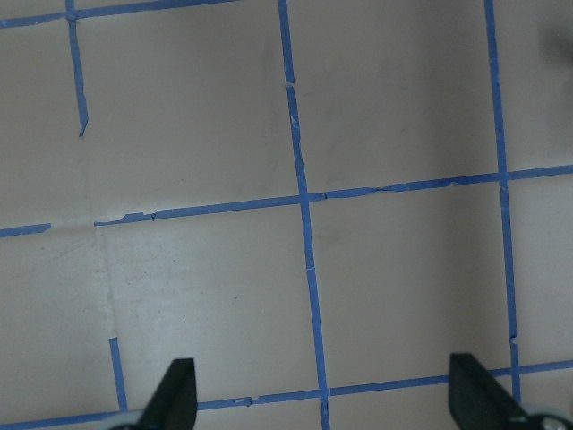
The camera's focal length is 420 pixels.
* **viewer distance to pixel (374, 149) (metres):** 0.491
* **pixel (442, 343) camera depth (metres):** 0.509
* **distance camera to pixel (299, 261) (metres):** 0.500
* **distance camera to pixel (486, 246) (metres):** 0.501
* **pixel (466, 97) camera depth (metres):** 0.488
* **pixel (300, 306) depth (metres):** 0.504
* **pixel (300, 306) → pixel (136, 296) length (metres):** 0.198
* **pixel (136, 296) camera range (metres):** 0.501
